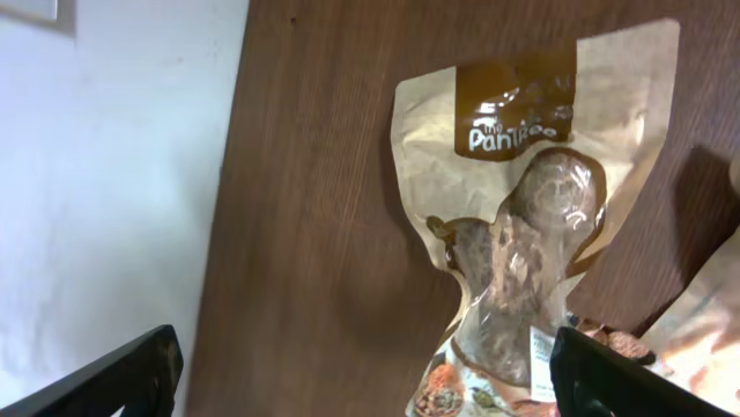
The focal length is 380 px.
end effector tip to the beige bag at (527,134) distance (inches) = 6.9
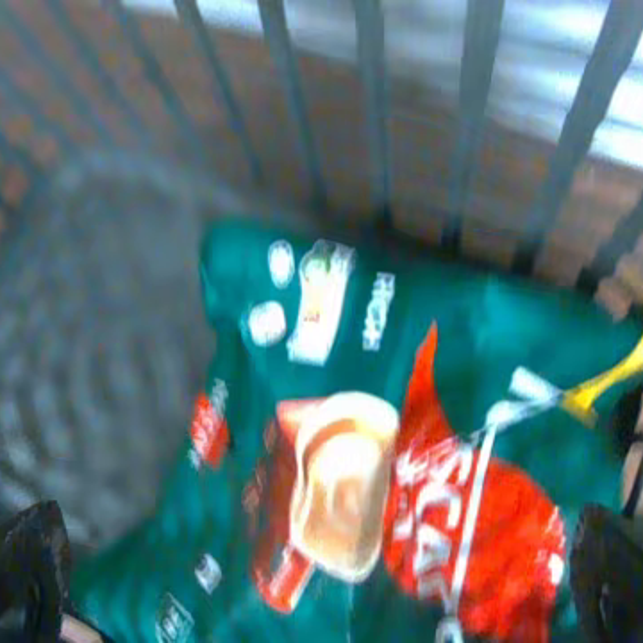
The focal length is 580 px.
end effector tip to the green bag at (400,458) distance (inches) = 5.6
